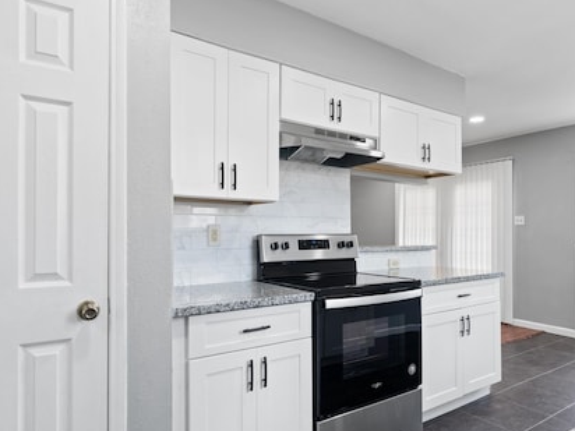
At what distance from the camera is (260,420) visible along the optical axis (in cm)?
190

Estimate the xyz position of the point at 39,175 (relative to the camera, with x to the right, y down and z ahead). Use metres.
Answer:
(-0.84, -0.14, 1.49)

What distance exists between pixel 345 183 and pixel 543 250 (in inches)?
135

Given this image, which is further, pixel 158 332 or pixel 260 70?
pixel 260 70

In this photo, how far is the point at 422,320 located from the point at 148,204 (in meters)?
1.76

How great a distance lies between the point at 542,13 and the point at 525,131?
10.3ft

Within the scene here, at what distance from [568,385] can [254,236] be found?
2.82 meters

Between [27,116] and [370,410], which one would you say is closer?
[27,116]

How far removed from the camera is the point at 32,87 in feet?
4.87

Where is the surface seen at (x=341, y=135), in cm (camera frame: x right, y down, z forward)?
(34, -49, 261)

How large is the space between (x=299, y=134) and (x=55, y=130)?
4.23 feet

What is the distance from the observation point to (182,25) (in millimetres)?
2111

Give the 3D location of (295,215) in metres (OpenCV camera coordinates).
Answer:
(0.06, 0.00, 2.78)

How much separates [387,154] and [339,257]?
0.79m

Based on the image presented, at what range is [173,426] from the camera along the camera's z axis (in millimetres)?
1725

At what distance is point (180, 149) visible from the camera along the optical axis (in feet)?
6.82

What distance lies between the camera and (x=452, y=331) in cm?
273

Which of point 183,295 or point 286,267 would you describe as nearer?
point 183,295

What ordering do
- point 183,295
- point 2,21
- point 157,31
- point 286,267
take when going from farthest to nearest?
point 286,267, point 183,295, point 157,31, point 2,21

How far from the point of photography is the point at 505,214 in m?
5.40

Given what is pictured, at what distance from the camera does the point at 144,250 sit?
167 centimetres

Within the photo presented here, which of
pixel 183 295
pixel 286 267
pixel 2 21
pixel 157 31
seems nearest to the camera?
pixel 2 21

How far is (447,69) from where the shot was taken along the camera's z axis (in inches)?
130
